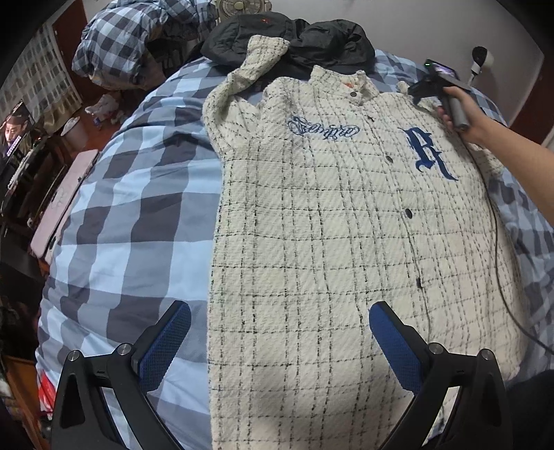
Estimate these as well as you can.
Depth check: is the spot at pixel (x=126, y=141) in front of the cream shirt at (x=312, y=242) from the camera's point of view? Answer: No
